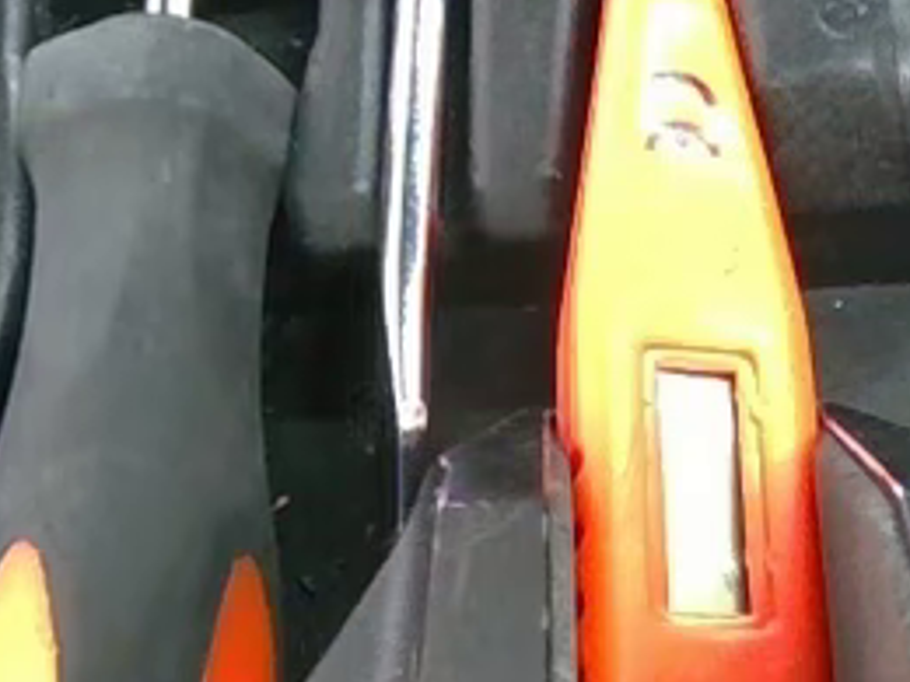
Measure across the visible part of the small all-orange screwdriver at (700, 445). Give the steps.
Physical span: about 1.6 cm
Edge pixels: (570, 449), (818, 442)
Span in the image = sqrt((818 - 570)^2 + (449 - 442)^2) = 248 px
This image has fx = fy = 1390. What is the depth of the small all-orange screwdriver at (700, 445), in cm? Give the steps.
Depth = focal length * physical span / span in the image = 1390 * 1.6 / 248 = 9.0 cm
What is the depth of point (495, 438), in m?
0.092
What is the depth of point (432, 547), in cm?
7.9
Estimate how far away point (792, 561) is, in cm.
8.6
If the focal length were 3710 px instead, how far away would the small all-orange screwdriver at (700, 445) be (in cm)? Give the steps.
Depth = focal length * physical span / span in the image = 3710 * 1.6 / 248 = 23.9 cm
